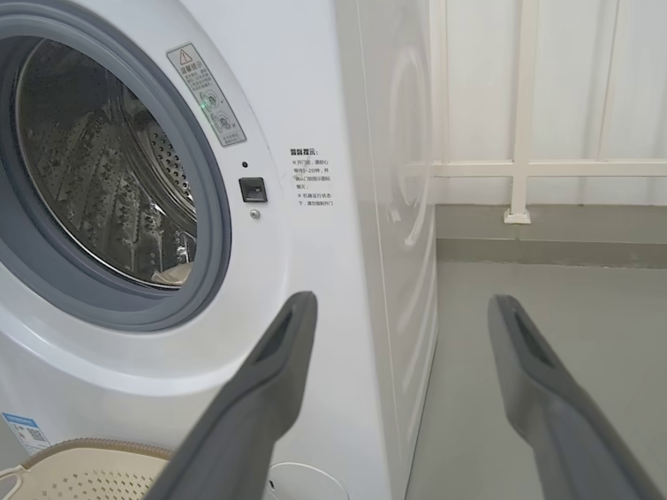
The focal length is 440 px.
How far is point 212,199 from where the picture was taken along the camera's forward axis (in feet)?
1.325

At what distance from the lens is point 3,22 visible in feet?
1.252

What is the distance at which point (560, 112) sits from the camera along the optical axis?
3.334 ft

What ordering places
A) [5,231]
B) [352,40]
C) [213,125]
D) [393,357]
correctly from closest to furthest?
[352,40], [213,125], [393,357], [5,231]

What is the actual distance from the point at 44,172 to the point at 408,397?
55.7 cm

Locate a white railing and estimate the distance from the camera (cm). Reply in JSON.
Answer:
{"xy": [526, 68], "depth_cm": 94.9}

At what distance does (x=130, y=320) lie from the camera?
52.1 cm

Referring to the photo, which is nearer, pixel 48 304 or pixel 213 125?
pixel 213 125

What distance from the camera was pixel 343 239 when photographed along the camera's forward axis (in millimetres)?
359

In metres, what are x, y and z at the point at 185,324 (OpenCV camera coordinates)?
(-0.160, 0.082, 0.501)

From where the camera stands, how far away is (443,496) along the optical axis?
580 mm

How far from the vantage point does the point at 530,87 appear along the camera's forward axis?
3.167 ft

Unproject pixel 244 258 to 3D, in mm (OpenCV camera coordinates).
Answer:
(-84, 8, 428)

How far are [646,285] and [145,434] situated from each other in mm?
1010

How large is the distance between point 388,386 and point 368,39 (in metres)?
0.338

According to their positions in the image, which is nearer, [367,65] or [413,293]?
[367,65]

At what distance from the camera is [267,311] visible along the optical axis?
444 millimetres

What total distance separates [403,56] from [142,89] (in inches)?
10.08
